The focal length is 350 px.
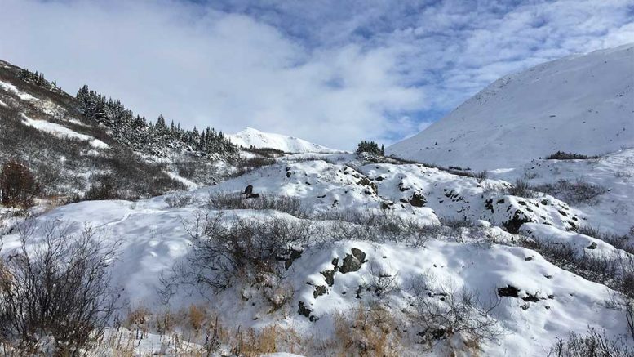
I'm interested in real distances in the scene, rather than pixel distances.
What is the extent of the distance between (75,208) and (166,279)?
223 inches

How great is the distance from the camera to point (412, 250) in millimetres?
8156

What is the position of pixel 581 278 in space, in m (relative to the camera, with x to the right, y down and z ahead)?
(5.54, 2.09, 7.42)

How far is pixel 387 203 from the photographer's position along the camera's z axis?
16.0m

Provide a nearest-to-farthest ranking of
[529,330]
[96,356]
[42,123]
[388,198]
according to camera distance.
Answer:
[96,356], [529,330], [388,198], [42,123]

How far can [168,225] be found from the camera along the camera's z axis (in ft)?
30.6

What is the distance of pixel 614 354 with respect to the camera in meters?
5.28

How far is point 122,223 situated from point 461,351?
28.6ft

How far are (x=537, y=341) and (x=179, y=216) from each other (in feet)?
28.7

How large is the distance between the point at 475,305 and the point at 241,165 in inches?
1274

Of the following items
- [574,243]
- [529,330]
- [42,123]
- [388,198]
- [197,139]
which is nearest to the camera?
[529,330]

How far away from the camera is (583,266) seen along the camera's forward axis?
864cm

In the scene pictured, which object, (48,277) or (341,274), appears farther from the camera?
(341,274)

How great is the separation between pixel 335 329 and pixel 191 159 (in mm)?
35482

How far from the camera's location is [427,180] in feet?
69.4

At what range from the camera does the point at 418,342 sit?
6.08 meters

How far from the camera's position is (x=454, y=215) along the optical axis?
17.8 metres

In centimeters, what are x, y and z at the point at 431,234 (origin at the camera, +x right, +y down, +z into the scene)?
(300, 146, 931)

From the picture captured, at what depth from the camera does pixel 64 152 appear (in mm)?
25312

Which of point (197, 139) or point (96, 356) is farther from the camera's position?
point (197, 139)

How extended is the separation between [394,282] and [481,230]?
4642 mm

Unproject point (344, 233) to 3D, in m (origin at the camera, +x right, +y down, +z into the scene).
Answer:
(0.70, 1.38, 8.92)
